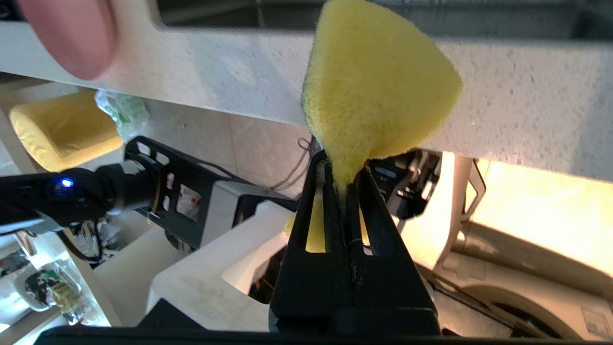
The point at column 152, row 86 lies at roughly 459 millimeters from the camera.
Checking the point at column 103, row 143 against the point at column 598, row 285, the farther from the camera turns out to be the point at column 103, row 143.
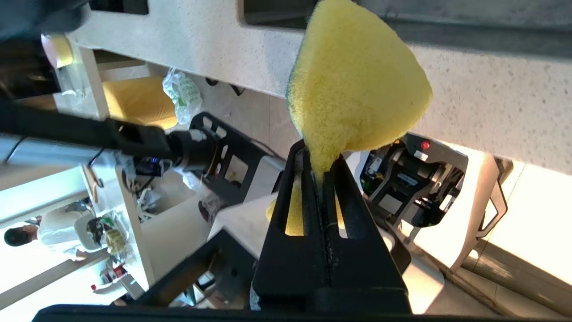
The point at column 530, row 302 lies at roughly 1066 millimeters from the camera.
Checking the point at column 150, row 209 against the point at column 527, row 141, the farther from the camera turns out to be the point at column 150, row 209.
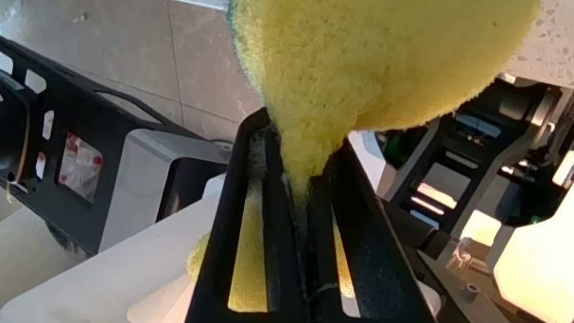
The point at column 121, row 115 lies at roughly 518 millimeters from the camera.
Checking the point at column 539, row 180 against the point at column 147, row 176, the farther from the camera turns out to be the point at column 539, row 180.
